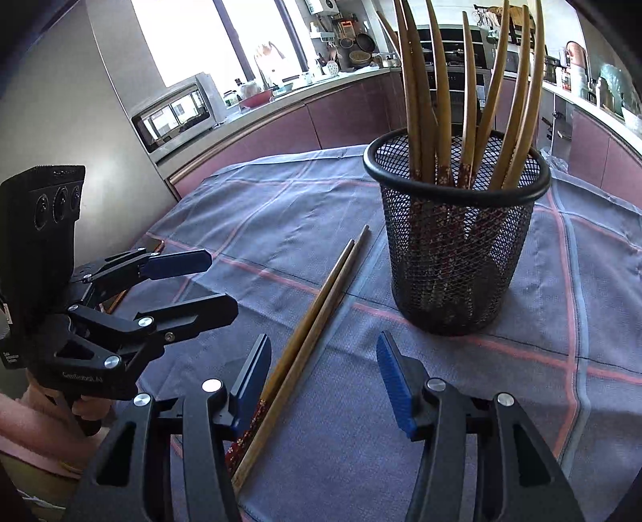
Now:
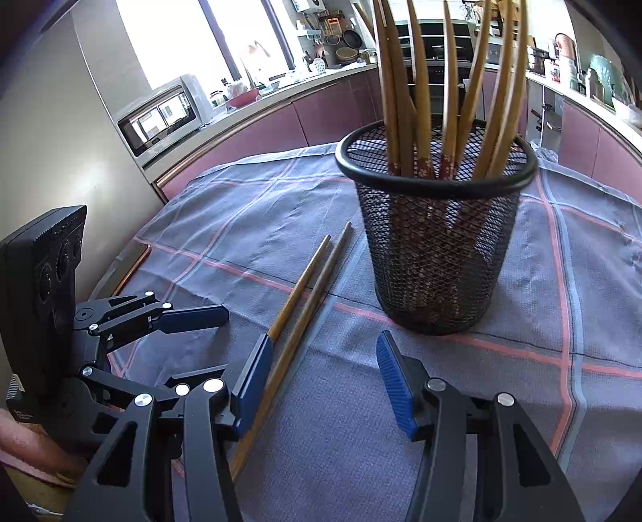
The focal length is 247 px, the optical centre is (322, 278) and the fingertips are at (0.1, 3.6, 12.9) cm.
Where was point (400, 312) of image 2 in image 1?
[417, 313]
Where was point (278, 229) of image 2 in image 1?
[295, 229]
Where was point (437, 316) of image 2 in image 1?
[452, 317]
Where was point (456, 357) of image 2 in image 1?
[469, 357]
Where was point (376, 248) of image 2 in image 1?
[396, 250]
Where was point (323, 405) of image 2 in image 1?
[340, 401]
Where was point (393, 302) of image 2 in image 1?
[411, 303]
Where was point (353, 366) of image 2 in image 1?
[370, 364]
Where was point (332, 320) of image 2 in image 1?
[350, 319]
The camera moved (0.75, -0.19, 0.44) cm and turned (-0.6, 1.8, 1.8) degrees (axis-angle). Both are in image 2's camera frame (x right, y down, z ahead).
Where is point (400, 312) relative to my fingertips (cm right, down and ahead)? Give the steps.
Same point in image 1: (417, 313)
Lens distortion: small
Without the rotation = (417, 313) rotated by (0.6, -1.8, -1.8) degrees = (409, 307)
Disparity in x = 409 − 400 = 9 px, too small to triangulate
Depth by eye ≈ 13.0 cm
Right of the camera ≈ 4.3 cm
Down from the camera ≈ 1.9 cm
Offset = (right, down, depth) − fingertips = (4.3, 1.9, 13.0) − (0.1, 3.6, 12.9) = (4.2, -1.7, 0.1) cm
If I closed now, would that point be between the fingertips? maybe
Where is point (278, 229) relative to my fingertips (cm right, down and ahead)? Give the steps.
Same point in image 1: (295, 229)
Lens distortion: small
Without the rotation = (295, 229) rotated by (0.6, -1.8, -1.8) degrees = (285, 227)
Disparity in x = 285 − 278 = 7 px, too small to triangulate
Depth by eye ≈ 23.3 cm
Right of the camera = (x − centre x) × depth / focal length = (278 − 322) × 23.3 / 247 = -4.2 cm
Down from the camera = (y − centre y) × depth / focal length = (229 − 278) × 23.3 / 247 = -4.6 cm
Offset = (right, down, depth) − fingertips = (-4.2, -4.6, 23.3) − (0.1, 3.6, 12.9) = (-4.3, -8.2, 10.4) cm
If I closed now, would that point be between the fingertips? no
